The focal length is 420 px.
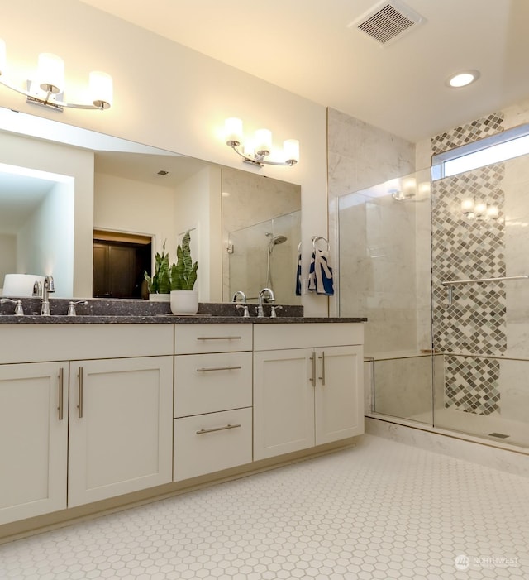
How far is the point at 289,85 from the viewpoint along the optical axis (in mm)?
2848

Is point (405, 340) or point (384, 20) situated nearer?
point (384, 20)

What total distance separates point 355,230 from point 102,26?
208cm

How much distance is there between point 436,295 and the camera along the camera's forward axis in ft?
10.2

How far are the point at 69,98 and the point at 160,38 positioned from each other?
68 centimetres

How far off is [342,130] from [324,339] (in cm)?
179

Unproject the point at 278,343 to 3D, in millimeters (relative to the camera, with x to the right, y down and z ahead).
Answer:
(74, 276, 2141)

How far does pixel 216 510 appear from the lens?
173 cm

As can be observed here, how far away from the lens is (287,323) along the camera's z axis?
217cm

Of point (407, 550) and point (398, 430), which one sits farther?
point (398, 430)

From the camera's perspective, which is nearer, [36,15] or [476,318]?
[36,15]

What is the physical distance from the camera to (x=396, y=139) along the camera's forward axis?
365 cm

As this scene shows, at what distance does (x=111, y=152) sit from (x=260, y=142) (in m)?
0.93

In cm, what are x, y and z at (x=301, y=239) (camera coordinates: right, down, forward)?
(26, -36, 295)

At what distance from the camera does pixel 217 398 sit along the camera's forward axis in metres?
1.89

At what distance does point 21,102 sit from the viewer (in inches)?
74.9

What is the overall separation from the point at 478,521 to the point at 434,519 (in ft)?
0.55

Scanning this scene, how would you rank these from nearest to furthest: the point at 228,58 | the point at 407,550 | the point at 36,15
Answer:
the point at 407,550
the point at 36,15
the point at 228,58

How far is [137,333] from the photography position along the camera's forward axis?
5.52 ft

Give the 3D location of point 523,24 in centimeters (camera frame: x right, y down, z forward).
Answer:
(139, -143, 224)

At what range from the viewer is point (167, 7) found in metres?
2.13

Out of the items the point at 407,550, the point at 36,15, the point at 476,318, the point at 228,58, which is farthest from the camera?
the point at 476,318

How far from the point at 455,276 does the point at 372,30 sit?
1770mm
